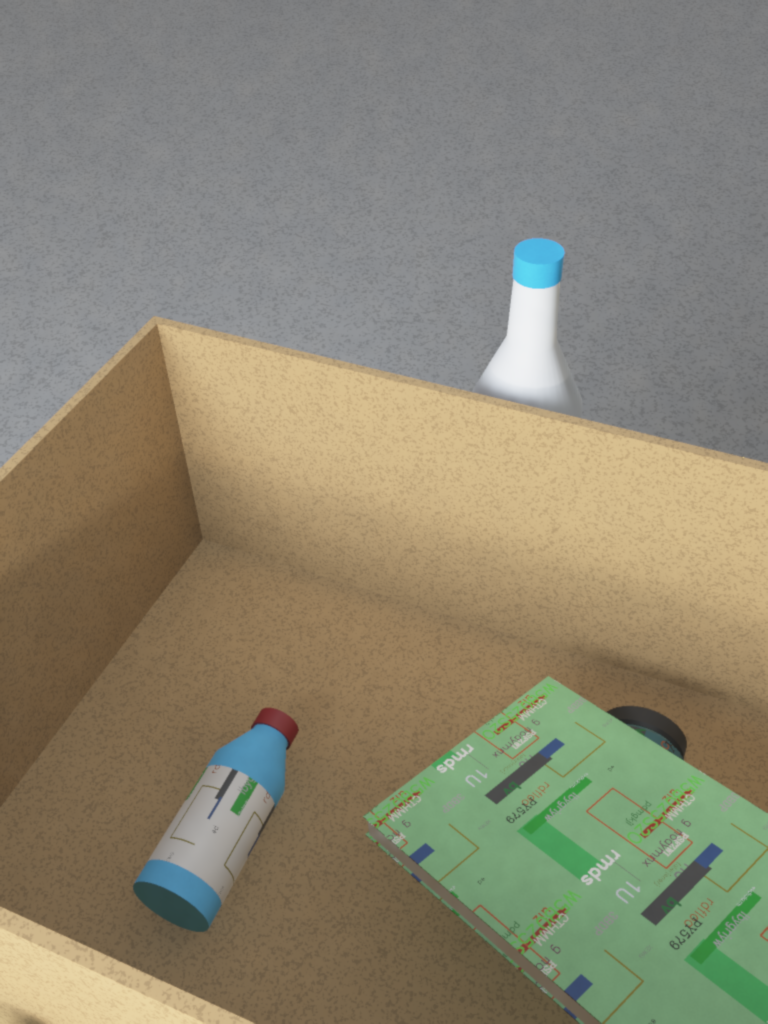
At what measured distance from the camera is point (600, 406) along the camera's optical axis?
2128 millimetres

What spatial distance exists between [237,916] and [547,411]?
36.8 centimetres

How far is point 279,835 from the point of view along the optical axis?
69.0 centimetres

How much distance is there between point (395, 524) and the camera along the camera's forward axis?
2.538 feet

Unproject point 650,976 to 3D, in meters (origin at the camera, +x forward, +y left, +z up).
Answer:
(0.523, -0.133, -0.231)

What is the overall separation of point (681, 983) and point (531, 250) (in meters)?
0.412

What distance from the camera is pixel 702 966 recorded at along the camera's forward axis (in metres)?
0.526

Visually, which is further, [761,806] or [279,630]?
[279,630]

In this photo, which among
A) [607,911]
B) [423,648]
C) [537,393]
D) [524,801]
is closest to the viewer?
[607,911]

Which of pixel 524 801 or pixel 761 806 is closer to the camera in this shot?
pixel 524 801

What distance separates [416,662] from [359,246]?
1.964m

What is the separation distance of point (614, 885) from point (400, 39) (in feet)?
11.368

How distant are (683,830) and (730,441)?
1565mm

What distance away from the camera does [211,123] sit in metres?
3.111

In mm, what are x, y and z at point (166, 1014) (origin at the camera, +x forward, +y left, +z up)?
(414, 86, -198)

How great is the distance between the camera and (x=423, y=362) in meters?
2.249

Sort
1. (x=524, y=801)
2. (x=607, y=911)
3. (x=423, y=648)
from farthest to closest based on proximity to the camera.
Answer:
(x=423, y=648), (x=524, y=801), (x=607, y=911)

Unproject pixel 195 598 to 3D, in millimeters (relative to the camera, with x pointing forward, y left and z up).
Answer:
(839, 150, -69)

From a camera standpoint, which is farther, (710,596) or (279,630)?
(279,630)

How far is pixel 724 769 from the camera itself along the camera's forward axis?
2.351ft

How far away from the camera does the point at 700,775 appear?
2.053 feet

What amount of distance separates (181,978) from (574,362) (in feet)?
5.886

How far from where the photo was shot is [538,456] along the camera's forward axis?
2.208ft
